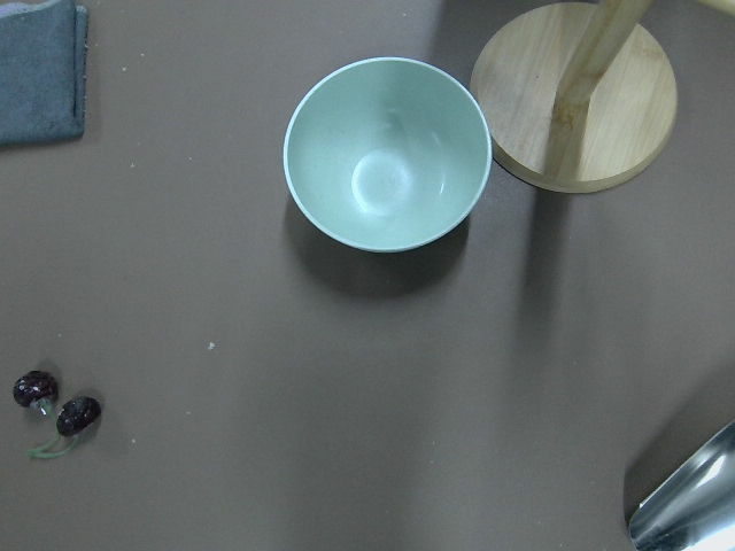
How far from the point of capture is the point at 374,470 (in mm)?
356

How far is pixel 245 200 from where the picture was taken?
40.0 cm

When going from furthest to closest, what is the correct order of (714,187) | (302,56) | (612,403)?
1. (302,56)
2. (714,187)
3. (612,403)

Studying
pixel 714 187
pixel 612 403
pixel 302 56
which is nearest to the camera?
pixel 612 403

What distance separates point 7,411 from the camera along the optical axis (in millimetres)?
381

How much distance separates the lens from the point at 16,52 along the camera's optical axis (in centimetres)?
42.8

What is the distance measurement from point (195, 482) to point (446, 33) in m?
0.38

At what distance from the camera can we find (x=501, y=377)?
362 mm

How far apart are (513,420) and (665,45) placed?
0.30 metres

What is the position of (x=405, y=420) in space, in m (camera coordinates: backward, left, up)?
(-0.361, -0.025, -0.100)

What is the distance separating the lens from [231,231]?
39.7 cm

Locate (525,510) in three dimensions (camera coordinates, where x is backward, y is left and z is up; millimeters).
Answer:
(-345, -102, -154)

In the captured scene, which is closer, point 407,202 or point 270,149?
point 407,202

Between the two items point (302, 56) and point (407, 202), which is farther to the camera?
point (302, 56)

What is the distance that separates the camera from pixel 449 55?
1.354 ft

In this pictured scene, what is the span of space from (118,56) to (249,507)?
0.36 metres

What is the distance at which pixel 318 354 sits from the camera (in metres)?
0.37

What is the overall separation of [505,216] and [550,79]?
0.351 feet

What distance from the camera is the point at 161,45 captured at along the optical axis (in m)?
0.43

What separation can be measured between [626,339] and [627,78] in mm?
188

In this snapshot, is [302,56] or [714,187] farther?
[302,56]

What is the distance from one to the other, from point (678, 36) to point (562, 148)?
5.33 inches

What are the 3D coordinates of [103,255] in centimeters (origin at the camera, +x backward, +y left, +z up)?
(-40.0, 19.9, 1.4)
